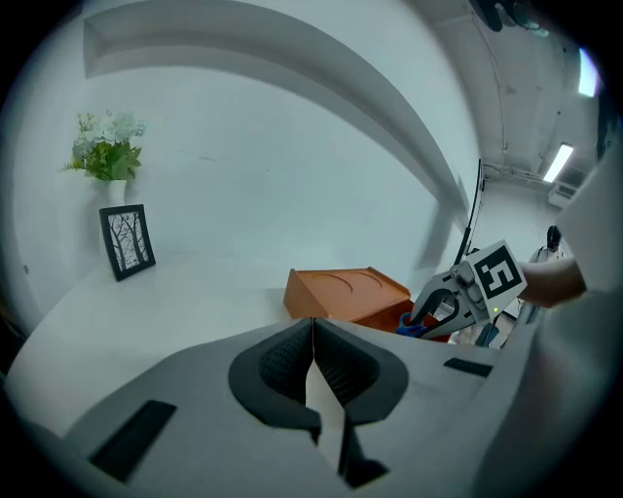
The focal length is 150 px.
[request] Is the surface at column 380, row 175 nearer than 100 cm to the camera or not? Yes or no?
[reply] Yes
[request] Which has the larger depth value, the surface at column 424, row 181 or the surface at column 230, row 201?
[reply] The surface at column 424, row 181
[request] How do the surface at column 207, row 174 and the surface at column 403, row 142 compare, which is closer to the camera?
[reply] The surface at column 207, row 174
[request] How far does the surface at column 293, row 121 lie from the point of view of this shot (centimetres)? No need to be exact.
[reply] Around 44 cm
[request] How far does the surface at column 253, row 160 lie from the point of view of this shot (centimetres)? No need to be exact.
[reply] Around 43 cm
